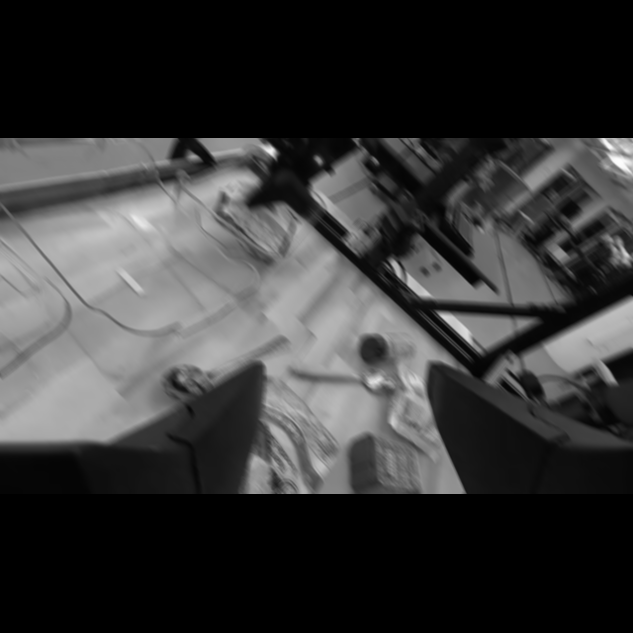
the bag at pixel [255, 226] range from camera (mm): 540
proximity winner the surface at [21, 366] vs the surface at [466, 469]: surface at [466, 469]
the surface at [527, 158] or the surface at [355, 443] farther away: surface at [527, 158]
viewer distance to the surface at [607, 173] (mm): 3996
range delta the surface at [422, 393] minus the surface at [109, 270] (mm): 132
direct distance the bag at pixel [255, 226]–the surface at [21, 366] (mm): 362
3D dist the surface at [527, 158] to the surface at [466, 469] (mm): 5433
